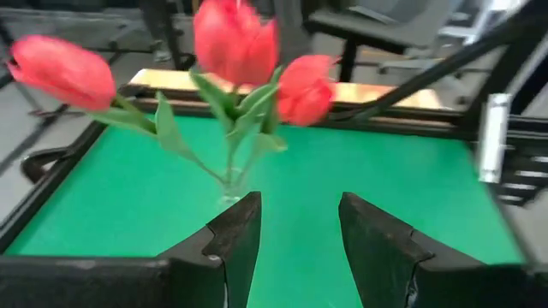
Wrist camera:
Input: The spot at pixel (323,249) vs the pink-red blooms at (235,38), which is nearer the lens?
Output: The pink-red blooms at (235,38) is the nearer one.
Input: The spot at pixel (261,246) vs the spot at pixel (169,129), which is nearer the lens?
Output: The spot at pixel (169,129) is the nearer one.
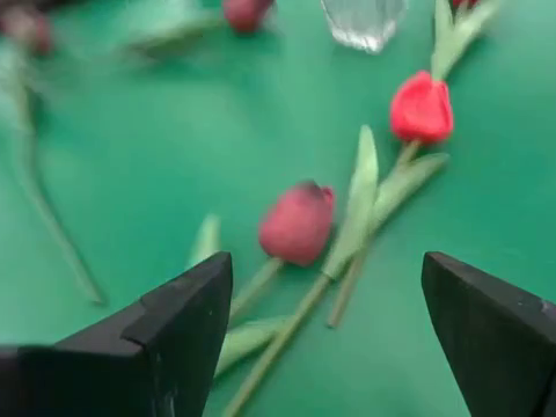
Input: The dull red tulip at (298,222) vs the bright red tulip at (423,109), which is nearer the lens?
Output: The dull red tulip is the nearer one.
Input: The spot at pixel (173,78) vs the spot at pixel (387,77), which is nearer the lens?
Output: The spot at pixel (387,77) is the nearer one.
